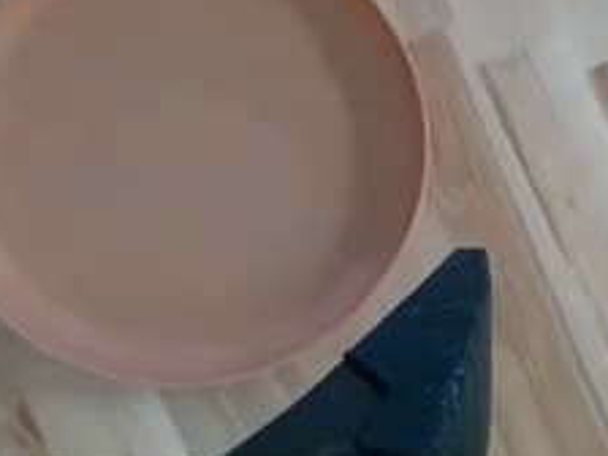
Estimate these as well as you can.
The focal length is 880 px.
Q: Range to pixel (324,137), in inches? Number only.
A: 14.9
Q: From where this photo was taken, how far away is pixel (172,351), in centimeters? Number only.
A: 37.4
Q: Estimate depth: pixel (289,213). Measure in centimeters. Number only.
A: 37.8
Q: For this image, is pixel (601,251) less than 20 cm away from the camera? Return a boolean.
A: False
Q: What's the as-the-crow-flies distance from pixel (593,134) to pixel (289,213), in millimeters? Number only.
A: 141
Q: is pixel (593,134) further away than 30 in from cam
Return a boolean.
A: False
